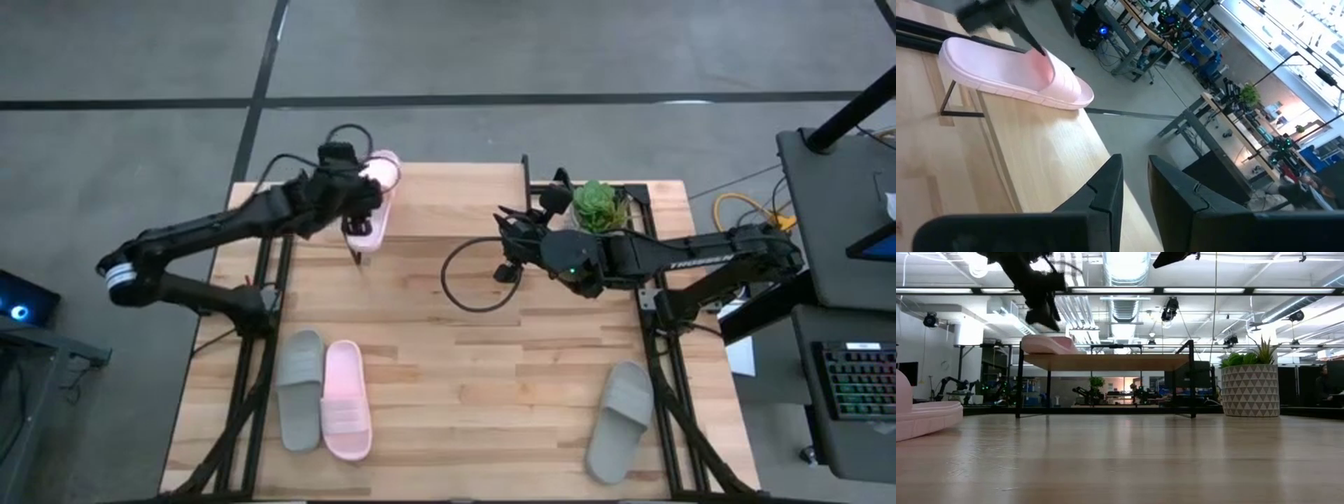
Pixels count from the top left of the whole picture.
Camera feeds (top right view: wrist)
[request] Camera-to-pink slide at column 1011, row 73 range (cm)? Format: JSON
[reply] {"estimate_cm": 34.5}
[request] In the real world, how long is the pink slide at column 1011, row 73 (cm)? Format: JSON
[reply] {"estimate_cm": 24.2}
